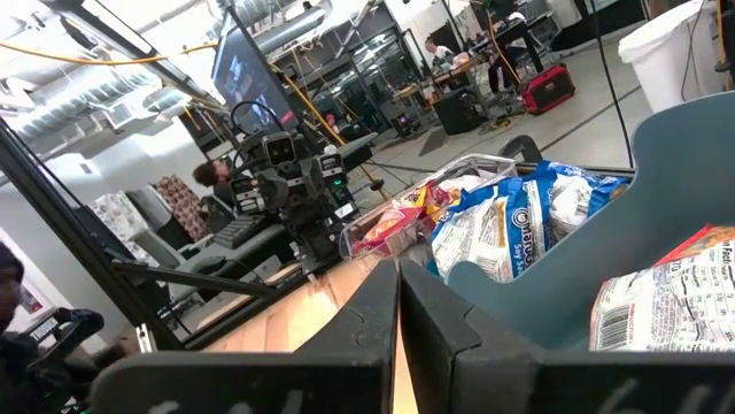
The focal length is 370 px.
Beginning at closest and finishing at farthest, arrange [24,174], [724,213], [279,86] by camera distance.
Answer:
[724,213]
[24,174]
[279,86]

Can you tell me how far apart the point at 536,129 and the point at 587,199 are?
3619 millimetres

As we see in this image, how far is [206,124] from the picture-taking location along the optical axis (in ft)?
15.806

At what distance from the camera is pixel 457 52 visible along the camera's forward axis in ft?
15.424

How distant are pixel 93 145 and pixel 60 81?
0.751 meters

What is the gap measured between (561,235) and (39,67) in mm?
4770

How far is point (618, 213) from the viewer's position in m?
0.312

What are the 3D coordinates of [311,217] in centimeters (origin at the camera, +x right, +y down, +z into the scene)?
(-10.8, 1.7, 74.6)

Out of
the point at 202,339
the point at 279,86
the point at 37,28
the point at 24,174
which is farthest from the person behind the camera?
the point at 37,28

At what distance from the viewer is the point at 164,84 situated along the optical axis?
14.345 ft

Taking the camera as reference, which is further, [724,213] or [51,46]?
[51,46]

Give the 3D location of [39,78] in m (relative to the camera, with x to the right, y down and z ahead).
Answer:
(-3.255, -1.300, 3.685)

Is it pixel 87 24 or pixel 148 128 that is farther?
pixel 148 128

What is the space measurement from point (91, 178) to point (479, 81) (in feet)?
15.781

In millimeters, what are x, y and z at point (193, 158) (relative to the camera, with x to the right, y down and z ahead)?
(-2223, -658, 4793)

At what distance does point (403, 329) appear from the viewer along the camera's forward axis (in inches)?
3.67

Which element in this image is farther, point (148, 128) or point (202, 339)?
point (148, 128)

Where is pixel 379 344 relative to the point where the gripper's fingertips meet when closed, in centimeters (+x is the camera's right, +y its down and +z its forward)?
(-0.8, 0.3, -4.9)

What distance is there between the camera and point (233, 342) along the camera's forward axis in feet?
2.229

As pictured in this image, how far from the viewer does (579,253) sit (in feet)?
0.994

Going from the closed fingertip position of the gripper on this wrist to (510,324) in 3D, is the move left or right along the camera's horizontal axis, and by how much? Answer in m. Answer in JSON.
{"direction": "right", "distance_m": 0.101}

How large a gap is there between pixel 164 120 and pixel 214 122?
1.942ft

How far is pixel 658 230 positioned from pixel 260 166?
21.44 inches

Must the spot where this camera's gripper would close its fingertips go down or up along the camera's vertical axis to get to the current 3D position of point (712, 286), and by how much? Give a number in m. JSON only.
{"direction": "down", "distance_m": 0.024}

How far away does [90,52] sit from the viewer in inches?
134.94

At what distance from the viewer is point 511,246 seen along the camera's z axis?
30.6 cm

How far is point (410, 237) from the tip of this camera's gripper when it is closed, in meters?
0.356
